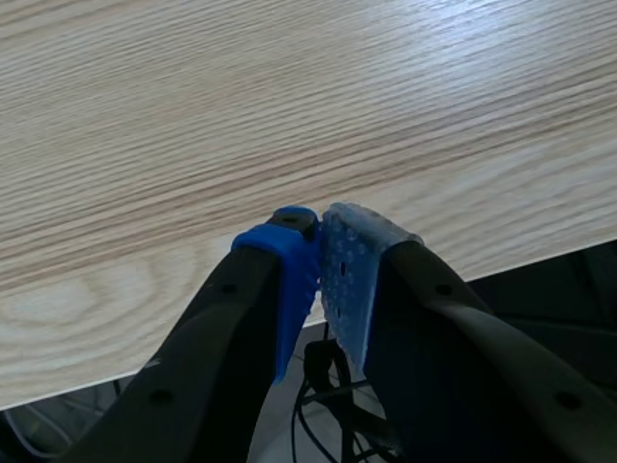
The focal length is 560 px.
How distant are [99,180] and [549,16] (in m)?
0.156

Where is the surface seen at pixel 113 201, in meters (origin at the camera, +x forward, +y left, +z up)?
(0.180, 0.064, 0.010)

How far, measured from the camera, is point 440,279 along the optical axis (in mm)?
93

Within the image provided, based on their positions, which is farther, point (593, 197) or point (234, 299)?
point (593, 197)

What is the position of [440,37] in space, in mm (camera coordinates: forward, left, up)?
(180, -43, 63)

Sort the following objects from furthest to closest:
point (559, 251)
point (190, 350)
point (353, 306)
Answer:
point (559, 251)
point (353, 306)
point (190, 350)

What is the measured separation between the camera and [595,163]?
17.4cm

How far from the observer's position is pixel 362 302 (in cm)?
10.9

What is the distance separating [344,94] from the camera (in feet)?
0.591

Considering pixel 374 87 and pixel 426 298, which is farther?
pixel 374 87

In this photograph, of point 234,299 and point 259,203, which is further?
point 259,203

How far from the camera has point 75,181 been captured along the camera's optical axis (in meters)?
0.182

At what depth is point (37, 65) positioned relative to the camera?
18.7cm

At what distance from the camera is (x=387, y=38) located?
181mm

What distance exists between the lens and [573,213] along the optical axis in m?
0.173

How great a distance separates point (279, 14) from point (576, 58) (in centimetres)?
9.6

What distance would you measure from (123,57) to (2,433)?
0.838 m

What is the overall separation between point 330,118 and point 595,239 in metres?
0.089

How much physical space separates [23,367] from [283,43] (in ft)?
0.447

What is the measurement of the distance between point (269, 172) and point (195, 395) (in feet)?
0.390

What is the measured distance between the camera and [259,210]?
17.8 centimetres

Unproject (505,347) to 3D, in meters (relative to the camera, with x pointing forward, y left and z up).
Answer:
(0.076, -0.026, -0.015)

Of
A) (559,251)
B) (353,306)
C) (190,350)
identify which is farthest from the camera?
(559,251)
